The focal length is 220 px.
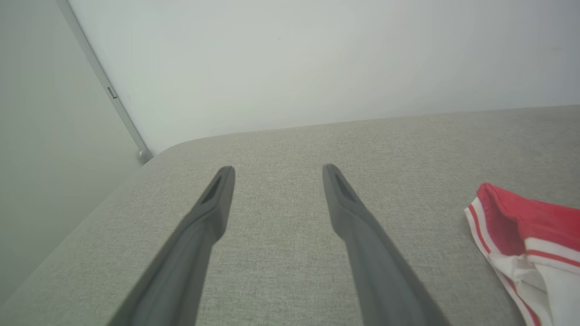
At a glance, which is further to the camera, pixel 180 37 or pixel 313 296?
pixel 180 37

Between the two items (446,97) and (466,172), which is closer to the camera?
(466,172)

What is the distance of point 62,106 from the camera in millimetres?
566

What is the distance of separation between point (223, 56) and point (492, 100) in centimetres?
73.0

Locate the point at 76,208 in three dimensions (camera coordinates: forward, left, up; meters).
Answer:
(0.591, 0.600, -0.147)

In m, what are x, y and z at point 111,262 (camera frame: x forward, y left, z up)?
(0.242, 0.205, -0.123)

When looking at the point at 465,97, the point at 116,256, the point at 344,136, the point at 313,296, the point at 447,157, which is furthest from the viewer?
the point at 465,97

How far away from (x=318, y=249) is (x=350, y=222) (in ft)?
0.506

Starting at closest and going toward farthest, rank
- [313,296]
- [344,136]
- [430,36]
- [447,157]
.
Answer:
[313,296] < [447,157] < [344,136] < [430,36]

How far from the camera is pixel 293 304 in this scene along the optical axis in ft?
0.578

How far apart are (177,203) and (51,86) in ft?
1.892

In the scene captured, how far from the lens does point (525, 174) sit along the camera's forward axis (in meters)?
0.243

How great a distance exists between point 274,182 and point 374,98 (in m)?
0.437

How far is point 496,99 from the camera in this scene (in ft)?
1.843

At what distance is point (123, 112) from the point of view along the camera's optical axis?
741 mm

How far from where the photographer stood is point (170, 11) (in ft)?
1.835

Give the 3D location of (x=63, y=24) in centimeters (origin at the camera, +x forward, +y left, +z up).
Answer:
(56.3, 62.6, 36.3)

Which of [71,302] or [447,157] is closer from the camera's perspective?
[71,302]

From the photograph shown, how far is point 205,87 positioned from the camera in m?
0.662

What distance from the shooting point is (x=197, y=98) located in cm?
68.5

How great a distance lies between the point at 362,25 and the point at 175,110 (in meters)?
0.606

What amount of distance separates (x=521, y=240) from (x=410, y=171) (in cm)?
13.4

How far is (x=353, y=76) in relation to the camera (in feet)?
1.913
